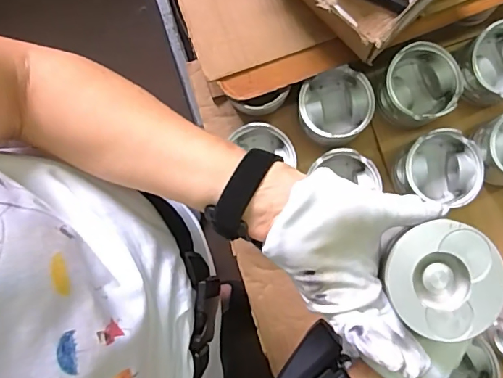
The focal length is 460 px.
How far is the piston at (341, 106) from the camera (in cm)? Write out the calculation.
Endpoints: (338, 67), (338, 145)
Physical span ≈ 10.1 cm
Span in the image = 145 − 67 = 78 px
Distance = focal length × physical span ÷ span in the image = 460 × 10.1 ÷ 78 = 59.6 cm
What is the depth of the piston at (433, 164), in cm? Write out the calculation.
Endpoints: (393, 168), (484, 168)
Physical span ≈ 11.6 cm
Span in the image = 484 − 393 = 91 px
Distance = focal length × physical span ÷ span in the image = 460 × 11.6 ÷ 91 = 58.6 cm
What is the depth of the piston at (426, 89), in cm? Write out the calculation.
Endpoints: (379, 86), (464, 86)
Physical span ≈ 10.8 cm
Span in the image = 464 − 379 = 85 px
Distance = focal length × physical span ÷ span in the image = 460 × 10.8 ÷ 85 = 58.4 cm
